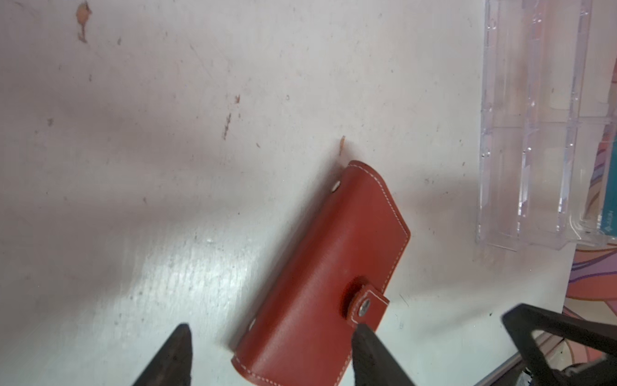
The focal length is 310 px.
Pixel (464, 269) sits 30.3 centimeters from the camera.
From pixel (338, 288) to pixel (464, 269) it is 18.9 centimeters.
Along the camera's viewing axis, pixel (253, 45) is 11.9 centimeters out.
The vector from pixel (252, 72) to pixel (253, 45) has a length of 1.0 centimeters.
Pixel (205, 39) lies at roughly 10.6 centimeters from the camera.
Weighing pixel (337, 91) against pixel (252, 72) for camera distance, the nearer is pixel (252, 72).
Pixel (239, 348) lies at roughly 14.0 centimeters from the camera.
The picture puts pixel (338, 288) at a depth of 16.1 centimeters.
